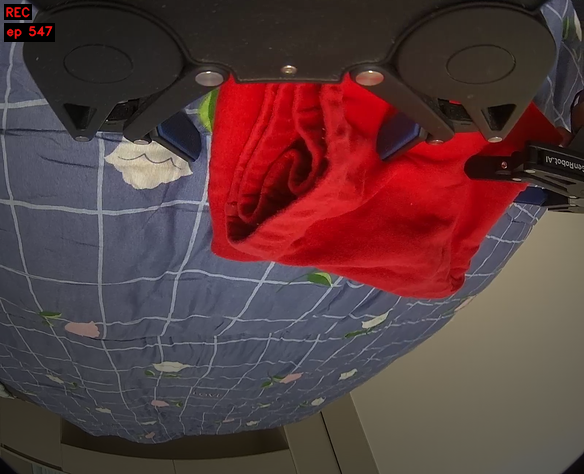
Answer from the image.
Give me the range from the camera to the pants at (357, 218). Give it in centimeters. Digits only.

14.3

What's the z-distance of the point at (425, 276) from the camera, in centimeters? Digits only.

17.4

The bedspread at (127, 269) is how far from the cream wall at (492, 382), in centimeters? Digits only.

138.8

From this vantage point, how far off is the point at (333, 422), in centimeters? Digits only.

142.1

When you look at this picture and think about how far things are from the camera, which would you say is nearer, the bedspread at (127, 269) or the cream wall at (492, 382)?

bedspread

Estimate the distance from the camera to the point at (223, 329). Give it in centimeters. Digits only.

26.8

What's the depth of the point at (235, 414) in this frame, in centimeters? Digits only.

59.0

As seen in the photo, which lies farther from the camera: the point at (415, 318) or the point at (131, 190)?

point at (415, 318)

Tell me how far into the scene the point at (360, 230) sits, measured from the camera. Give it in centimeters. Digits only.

14.4

